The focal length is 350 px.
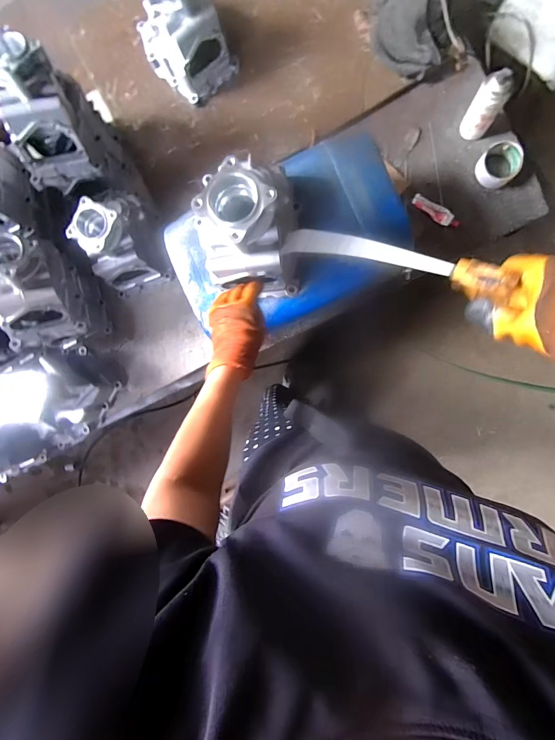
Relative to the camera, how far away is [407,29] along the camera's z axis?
2.550 feet

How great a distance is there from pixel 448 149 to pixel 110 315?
95.4 cm

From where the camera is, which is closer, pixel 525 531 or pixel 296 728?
pixel 296 728

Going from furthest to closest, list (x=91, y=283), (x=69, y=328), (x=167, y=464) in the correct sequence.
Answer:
1. (x=91, y=283)
2. (x=69, y=328)
3. (x=167, y=464)

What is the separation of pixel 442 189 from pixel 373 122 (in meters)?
0.238

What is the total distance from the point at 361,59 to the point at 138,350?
0.911 meters

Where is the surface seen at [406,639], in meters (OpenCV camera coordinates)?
(0.055, 0.116, 0.149)

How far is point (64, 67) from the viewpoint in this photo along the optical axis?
0.929 metres

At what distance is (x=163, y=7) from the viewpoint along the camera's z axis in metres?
0.725

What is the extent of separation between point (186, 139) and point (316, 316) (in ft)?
1.885

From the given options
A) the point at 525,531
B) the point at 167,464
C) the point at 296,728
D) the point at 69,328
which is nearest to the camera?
the point at 296,728

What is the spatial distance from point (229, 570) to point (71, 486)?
1.466m

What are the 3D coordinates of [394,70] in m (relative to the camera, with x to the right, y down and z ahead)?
(0.281, -0.717, 0.826)

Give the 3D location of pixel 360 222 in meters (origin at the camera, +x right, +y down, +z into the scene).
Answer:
(0.155, -0.276, 0.644)

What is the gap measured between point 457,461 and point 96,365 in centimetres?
129.1

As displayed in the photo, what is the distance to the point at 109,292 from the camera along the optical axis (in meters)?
0.912

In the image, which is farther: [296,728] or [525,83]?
[525,83]

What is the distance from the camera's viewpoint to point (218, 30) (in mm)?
776

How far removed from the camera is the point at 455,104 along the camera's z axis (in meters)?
0.835

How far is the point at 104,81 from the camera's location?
0.915 metres

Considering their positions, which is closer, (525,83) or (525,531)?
(525,531)

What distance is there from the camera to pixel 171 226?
709 millimetres

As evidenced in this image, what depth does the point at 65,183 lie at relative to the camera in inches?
30.82
